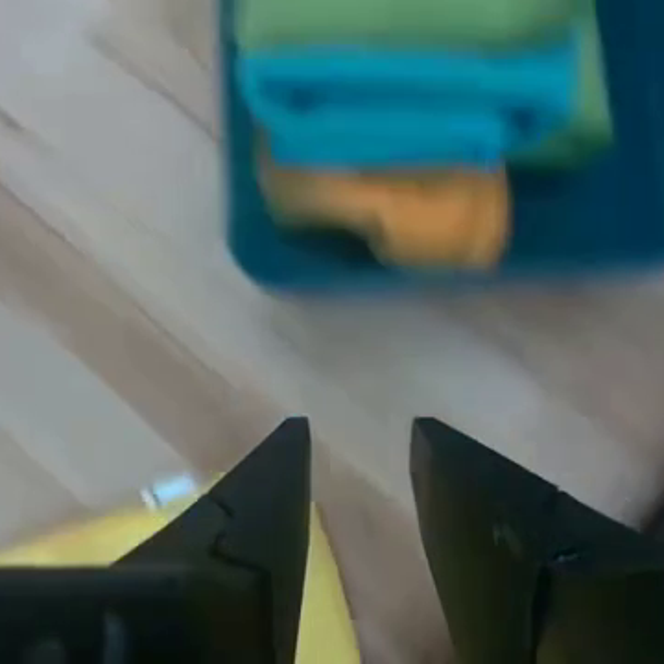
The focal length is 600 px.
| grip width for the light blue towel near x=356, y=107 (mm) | 37 |
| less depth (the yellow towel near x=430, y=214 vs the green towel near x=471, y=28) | green towel |
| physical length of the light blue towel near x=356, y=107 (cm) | 10.3 |
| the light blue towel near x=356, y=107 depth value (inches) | 7.5 |
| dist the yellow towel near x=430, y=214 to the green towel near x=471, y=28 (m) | 0.058 |
